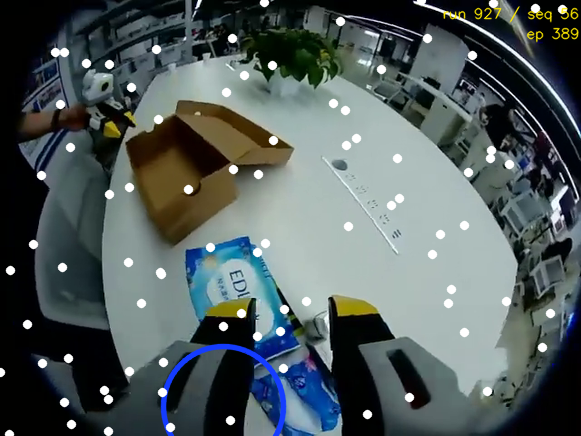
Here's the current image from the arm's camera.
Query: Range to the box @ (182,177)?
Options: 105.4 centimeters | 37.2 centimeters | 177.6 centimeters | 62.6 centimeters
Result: 37.2 centimeters
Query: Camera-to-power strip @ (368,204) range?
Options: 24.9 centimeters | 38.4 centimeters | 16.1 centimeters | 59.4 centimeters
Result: 38.4 centimeters
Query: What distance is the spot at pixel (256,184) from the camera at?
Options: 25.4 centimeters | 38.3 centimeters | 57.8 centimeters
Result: 38.3 centimeters
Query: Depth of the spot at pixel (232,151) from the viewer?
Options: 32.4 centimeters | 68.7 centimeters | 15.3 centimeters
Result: 32.4 centimeters
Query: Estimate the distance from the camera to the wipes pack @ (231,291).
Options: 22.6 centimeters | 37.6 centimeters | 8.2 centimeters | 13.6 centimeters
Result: 22.6 centimeters
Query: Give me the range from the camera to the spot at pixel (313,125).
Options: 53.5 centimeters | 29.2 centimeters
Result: 53.5 centimeters
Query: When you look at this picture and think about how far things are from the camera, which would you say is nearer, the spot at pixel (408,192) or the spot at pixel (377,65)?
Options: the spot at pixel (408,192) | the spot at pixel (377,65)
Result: the spot at pixel (408,192)
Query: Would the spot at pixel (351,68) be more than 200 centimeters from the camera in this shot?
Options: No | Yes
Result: Yes
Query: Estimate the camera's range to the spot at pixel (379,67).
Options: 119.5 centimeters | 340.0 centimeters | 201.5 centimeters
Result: 340.0 centimeters
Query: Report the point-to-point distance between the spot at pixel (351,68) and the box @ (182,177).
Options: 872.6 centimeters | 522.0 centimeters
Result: 522.0 centimeters
